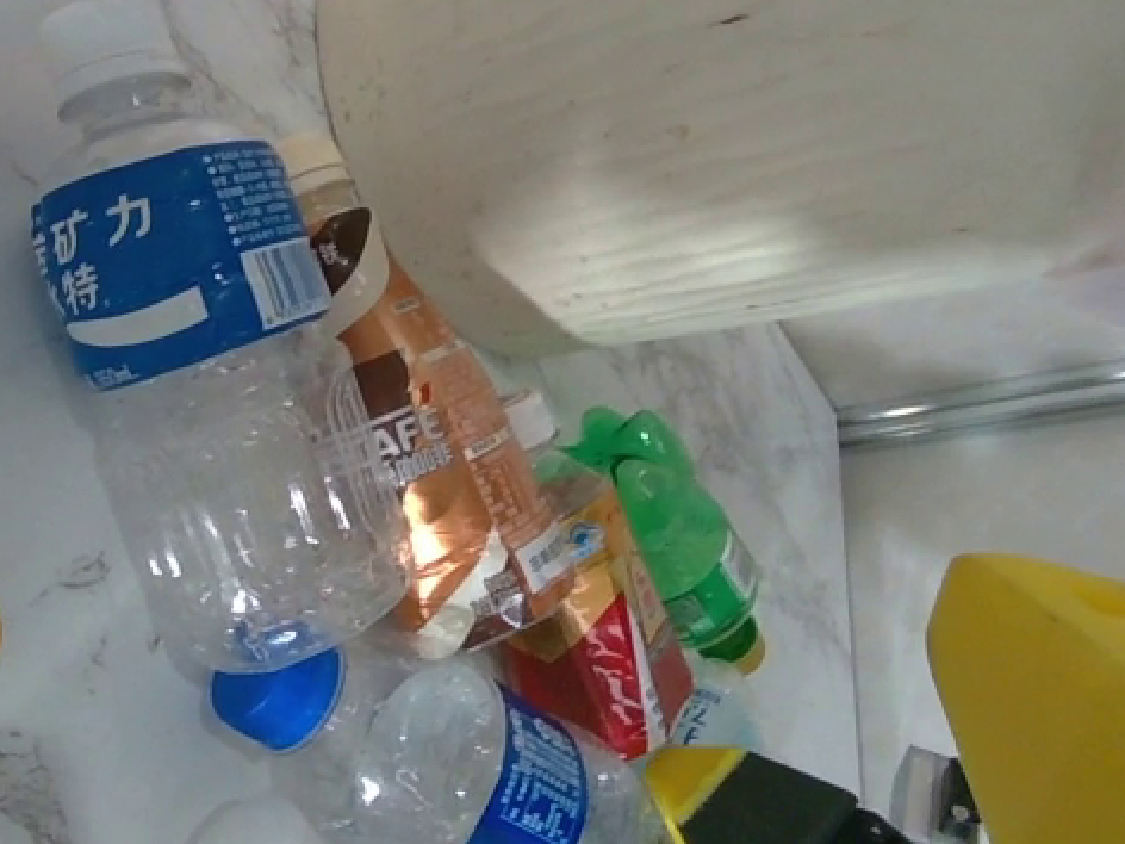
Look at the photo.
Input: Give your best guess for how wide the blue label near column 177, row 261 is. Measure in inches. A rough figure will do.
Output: 2 inches
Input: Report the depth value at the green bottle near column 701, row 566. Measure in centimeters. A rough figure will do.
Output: 39 centimeters
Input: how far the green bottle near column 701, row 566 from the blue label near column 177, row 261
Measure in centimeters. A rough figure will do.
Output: 28 centimeters
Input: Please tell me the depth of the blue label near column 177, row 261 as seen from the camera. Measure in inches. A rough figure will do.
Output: 8 inches
